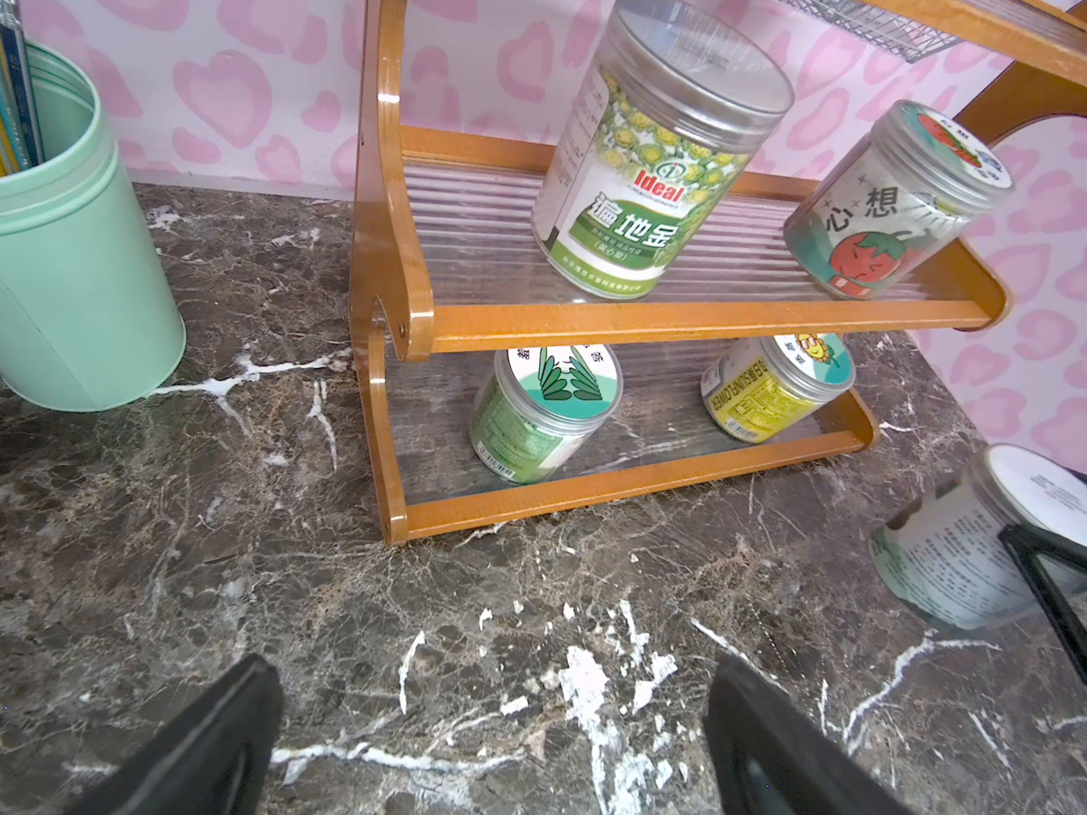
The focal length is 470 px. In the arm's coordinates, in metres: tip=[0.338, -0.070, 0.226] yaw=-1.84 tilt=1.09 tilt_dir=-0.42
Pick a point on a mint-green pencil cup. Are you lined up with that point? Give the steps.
Mint-green pencil cup: pixel (30, 255)
Spot straight below the gripper: (390, 729)
Error right in the picture ≈ -0.190 m
Error up in the picture ≈ 0.160 m
Picture right, in the arm's axes = (cos(yaw), sin(yaw)) = (cos(-1.84), sin(-1.84)) = (-0.266, -0.964)
Picture up, in the arm's axes = (-sin(yaw), cos(yaw)) = (0.964, -0.266)
Move = error right × picture right + error up × picture up = -0.190 × (-0.266, -0.964) + 0.160 × (0.964, -0.266) = (0.205, 0.141) m
Goal = tip + move = (0.338, -0.070) + (0.205, 0.141) = (0.543, 0.071) m
Length of the move = √(0.205² + 0.141²) = 0.249 m
Lined up (within 0.02 m)? 0.249 ≥ 0.02, so no
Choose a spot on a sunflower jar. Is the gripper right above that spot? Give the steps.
Sunflower jar: pixel (683, 102)
Spot straight below the gripper: (390, 729)
Error right in the picture ≈ 0.065 m
Error up in the picture ≈ 0.179 m
Picture right, in the arm's axes = (cos(yaw), sin(yaw)) = (cos(-1.84), sin(-1.84)) = (-0.266, -0.964)
Picture up, in the arm's axes = (-sin(yaw), cos(yaw)) = (0.964, -0.266)
Move = error right × picture right + error up × picture up = 0.065 × (-0.266, -0.964) + 0.179 × (0.964, -0.266) = (0.155, -0.110) m
Goal = tip + move = (0.338, -0.070) + (0.155, -0.110) = (0.493, -0.180) m
Length of the move = √(0.155² + (-0.110)²) = 0.190 m
Lined up (within 0.02 m)? 0.190 ≥ 0.02, so no
